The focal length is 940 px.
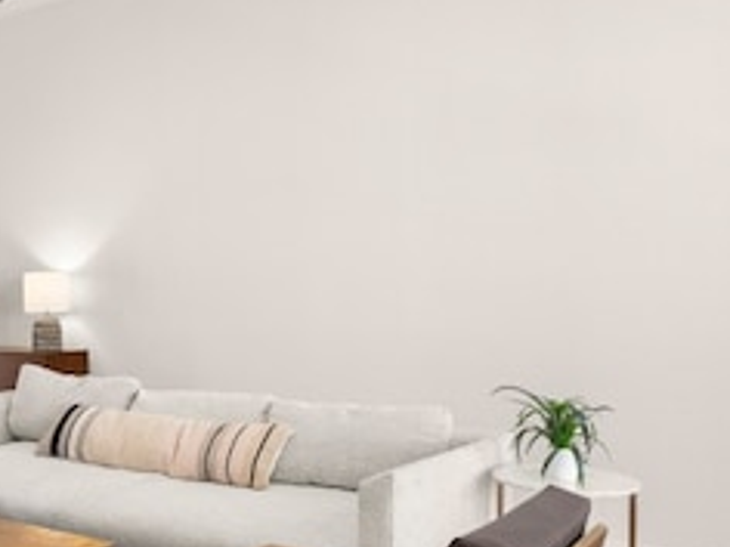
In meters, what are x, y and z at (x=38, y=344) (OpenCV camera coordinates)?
(-2.21, 0.48, 6.08)

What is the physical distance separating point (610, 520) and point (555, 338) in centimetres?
86

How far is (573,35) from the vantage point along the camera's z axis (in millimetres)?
4649

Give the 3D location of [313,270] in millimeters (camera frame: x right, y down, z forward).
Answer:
(-303, -16, 5237)

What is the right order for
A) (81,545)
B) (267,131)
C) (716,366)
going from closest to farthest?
1. (81,545)
2. (716,366)
3. (267,131)

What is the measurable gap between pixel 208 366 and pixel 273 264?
0.77m

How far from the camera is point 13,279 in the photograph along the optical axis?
6.36 m

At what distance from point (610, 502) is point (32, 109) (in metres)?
4.37

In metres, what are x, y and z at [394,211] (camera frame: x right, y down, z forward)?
(0.12, -0.32, 5.02)

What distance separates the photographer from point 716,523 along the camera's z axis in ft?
14.4

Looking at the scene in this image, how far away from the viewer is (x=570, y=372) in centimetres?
461

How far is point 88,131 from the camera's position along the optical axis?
6.03 m

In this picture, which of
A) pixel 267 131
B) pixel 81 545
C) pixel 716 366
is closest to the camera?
pixel 81 545

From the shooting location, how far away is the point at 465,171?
4.86 m

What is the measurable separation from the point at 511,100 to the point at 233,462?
7.46ft

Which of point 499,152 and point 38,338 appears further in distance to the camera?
point 38,338

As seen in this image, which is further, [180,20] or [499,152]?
[180,20]

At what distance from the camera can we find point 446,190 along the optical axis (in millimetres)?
4892

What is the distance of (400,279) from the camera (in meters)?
4.99

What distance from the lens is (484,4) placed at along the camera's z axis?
4.84 m

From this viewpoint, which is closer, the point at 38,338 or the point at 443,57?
the point at 443,57

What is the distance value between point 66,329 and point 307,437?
9.99 feet

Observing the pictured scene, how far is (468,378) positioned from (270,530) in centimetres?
191
